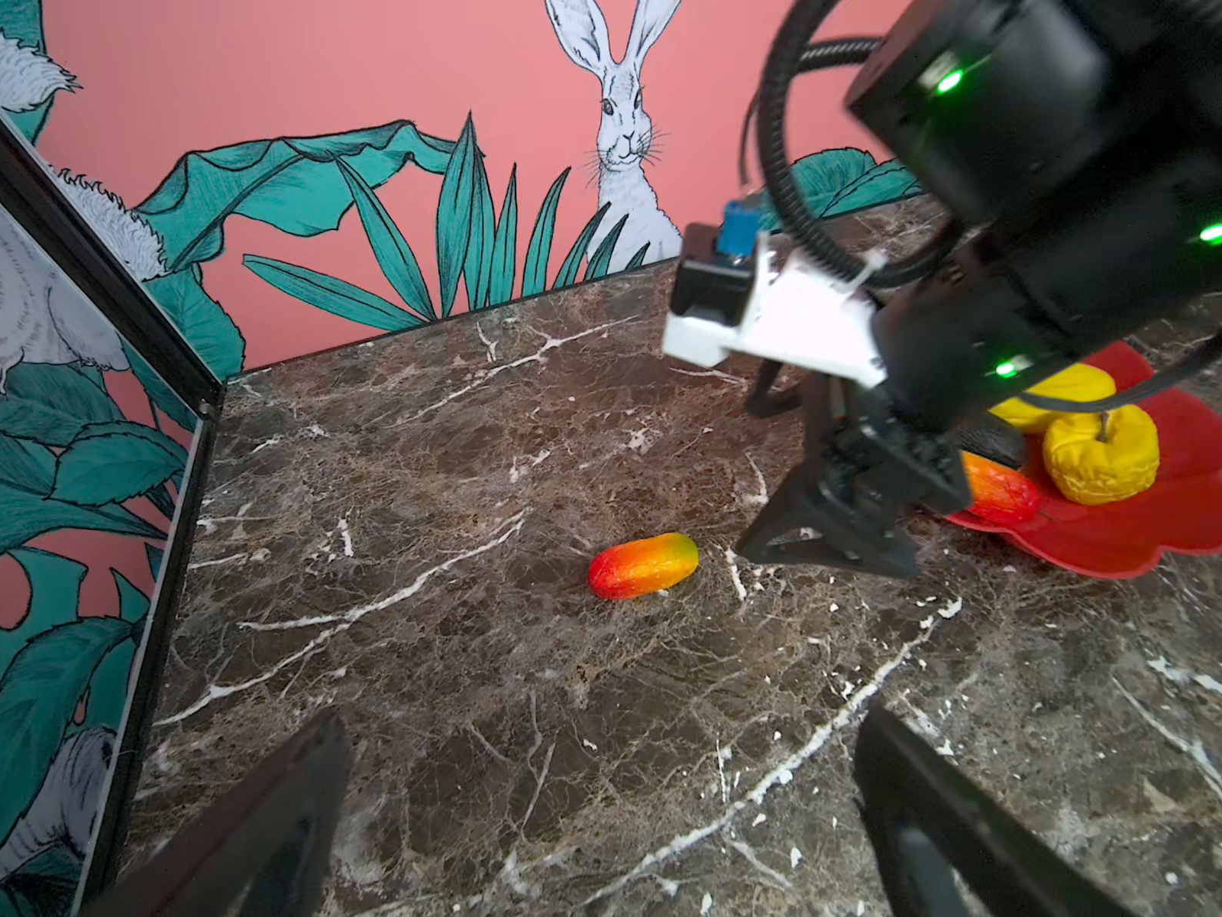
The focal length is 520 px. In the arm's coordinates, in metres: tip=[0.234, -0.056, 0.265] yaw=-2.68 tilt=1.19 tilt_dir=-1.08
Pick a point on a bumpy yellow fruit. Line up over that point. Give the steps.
Bumpy yellow fruit: pixel (1099, 472)
Going straight down, the gripper lands at: (636, 866)
Error right in the image ≈ 0.336 m
Error up in the image ≈ 0.193 m
Image right, in the arm's axes = (cos(yaw), sin(yaw)) = (cos(-2.68), sin(-2.68)) = (-0.895, -0.445)
Image up, in the arm's axes = (-sin(yaw), cos(yaw)) = (0.445, -0.895)
Move = error right × image right + error up × image up = 0.336 × (-0.895, -0.445) + 0.193 × (0.445, -0.895) = (-0.215, -0.322) m
Goal = tip + move = (0.234, -0.056) + (-0.215, -0.322) = (0.019, -0.378) m
Length of the move = √((-0.215)² + (-0.322)²) = 0.387 m
Already lined up (within 0.02 m)? 0.387 ≥ 0.02, so no
